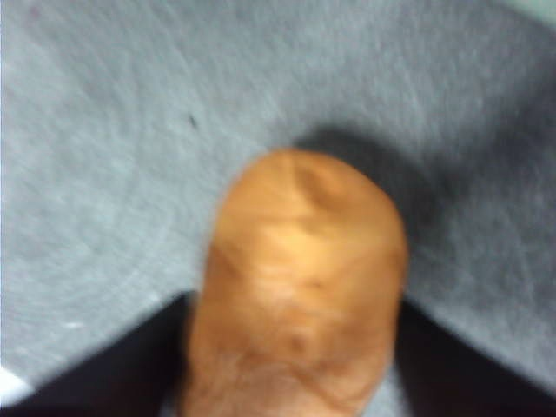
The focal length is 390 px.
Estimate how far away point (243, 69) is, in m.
0.126
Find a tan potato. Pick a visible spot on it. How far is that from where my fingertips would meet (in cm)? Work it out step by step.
Where the fingertips would meet: at (288, 301), depth: about 12.3 cm
Tan potato: at (294, 327), depth: about 8.6 cm
Forward = object depth - fingertip depth = 8.6 - 12.3 = -3.7 cm
Right of the fingertips: about 0.1 cm
Down from the fingertips: about -0.3 cm
Total distance = sqrt(forward^2 + right^2 + down^2) = sqrt((-3.7)^2 + 0.1^2 + (-0.3)^2) = 3.7 cm
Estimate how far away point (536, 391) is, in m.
0.069
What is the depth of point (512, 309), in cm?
12.2
